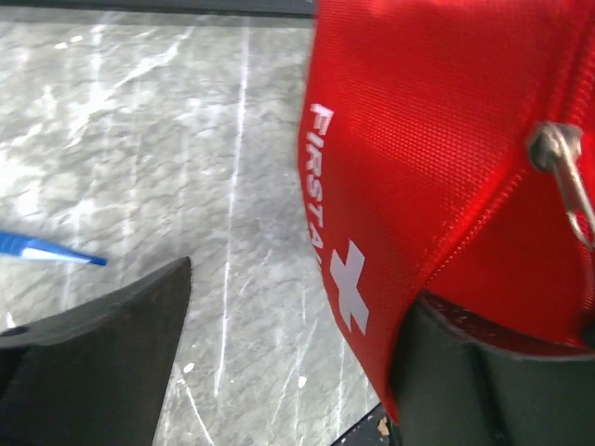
<question>Find the left/right offset of the red pouch relative to the tips of the gripper.</question>
<answer>right 4.7 centimeters</answer>
